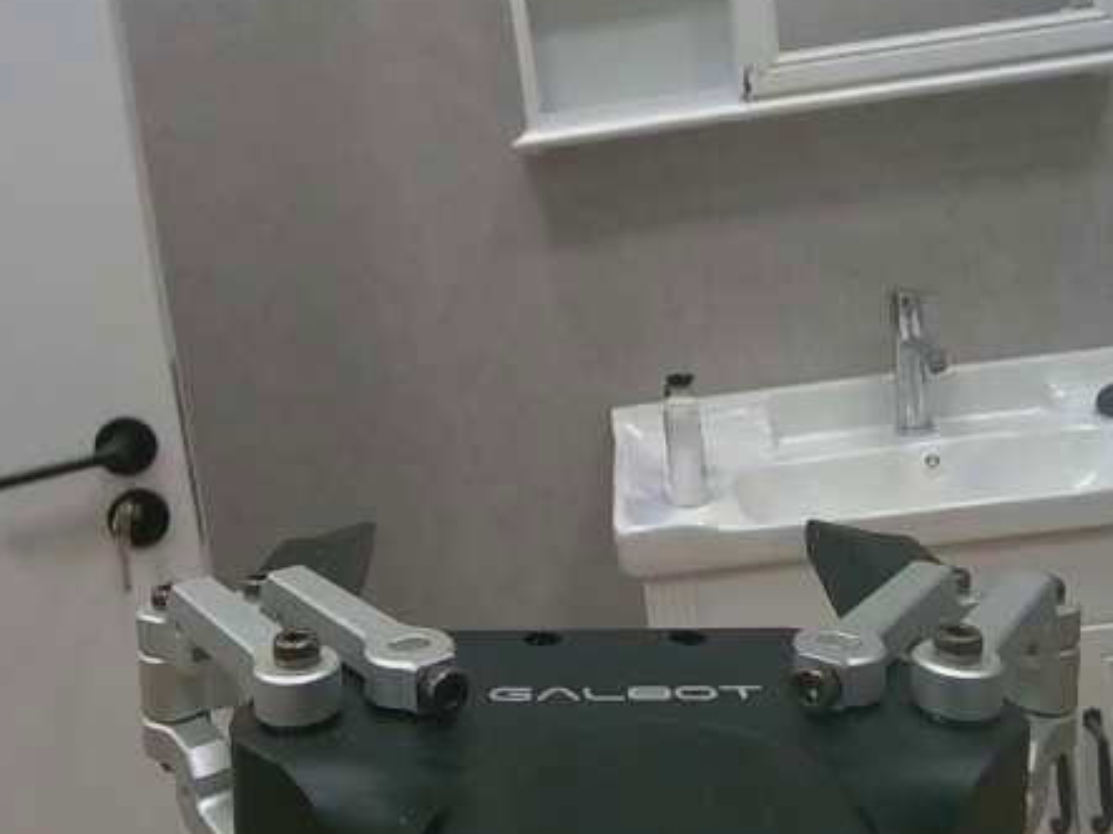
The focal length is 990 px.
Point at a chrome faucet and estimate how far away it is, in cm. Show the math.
Pixel: (920, 360)
Edge pixels: (916, 291), (923, 434)
Apparent span = √((923 − 916)² + (434 − 291)²) = 143 px
Real span ≈ 18.3 cm
Distance = focal length × real span ÷ apparent span = 990 × 18.3 ÷ 143 = 126.7 cm
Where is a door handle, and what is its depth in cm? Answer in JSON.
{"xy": [126, 443], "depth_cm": 82.3}
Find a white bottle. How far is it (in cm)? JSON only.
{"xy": [684, 430], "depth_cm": 105.2}
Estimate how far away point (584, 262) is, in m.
1.316
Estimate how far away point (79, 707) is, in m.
0.845
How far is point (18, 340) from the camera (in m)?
0.825
